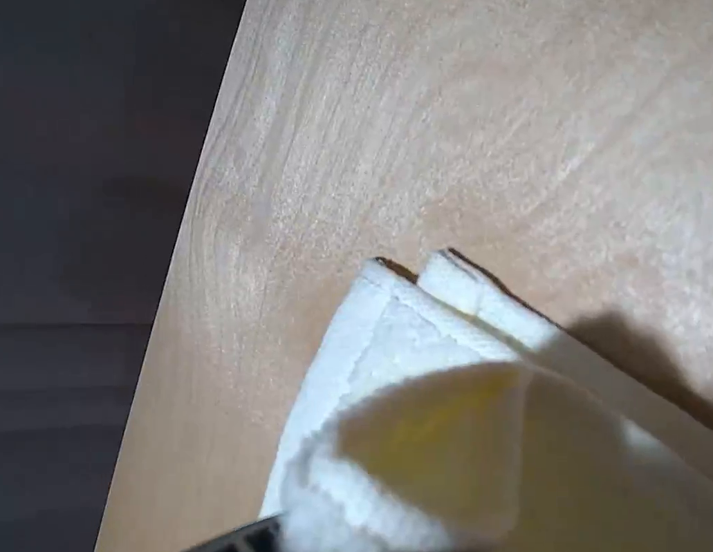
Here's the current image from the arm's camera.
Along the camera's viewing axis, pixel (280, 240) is 0.213 m out.
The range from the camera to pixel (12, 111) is 0.697 m.
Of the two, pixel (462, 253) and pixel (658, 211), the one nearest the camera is pixel (658, 211).
